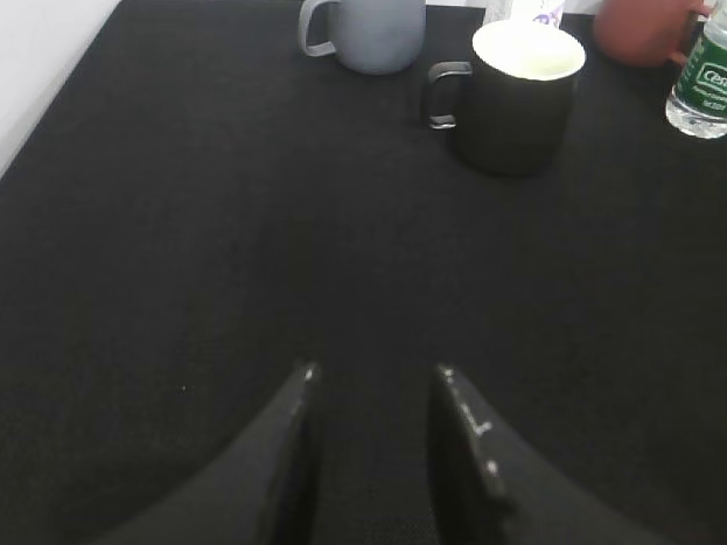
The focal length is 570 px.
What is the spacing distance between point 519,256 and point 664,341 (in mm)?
95

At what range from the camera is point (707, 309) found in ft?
1.142

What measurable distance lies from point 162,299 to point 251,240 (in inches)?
2.61

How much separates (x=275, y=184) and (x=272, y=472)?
0.344 metres

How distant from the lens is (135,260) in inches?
13.98

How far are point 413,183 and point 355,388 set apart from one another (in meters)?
0.171

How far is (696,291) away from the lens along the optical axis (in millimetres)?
358

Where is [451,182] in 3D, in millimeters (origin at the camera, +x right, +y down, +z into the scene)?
(64, -66, 417)

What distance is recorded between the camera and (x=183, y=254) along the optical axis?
14.18 inches

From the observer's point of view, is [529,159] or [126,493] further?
[529,159]

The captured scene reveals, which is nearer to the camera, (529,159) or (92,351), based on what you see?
(92,351)

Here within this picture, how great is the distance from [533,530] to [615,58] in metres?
0.573

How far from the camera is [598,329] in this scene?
335 mm

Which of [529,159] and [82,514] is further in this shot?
[529,159]

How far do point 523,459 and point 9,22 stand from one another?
1.752 feet

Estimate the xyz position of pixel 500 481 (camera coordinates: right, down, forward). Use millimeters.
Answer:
(18, 27, 77)

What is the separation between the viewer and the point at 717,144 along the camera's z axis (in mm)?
460

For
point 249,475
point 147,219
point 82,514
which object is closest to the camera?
point 249,475

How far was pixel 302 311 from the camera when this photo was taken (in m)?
0.336

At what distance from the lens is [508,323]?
33.6cm

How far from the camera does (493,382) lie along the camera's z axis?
0.310m

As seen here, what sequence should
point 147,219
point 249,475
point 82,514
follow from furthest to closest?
point 147,219
point 82,514
point 249,475

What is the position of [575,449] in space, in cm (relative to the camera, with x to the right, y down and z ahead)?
(10.5, 8.7, 28.8)
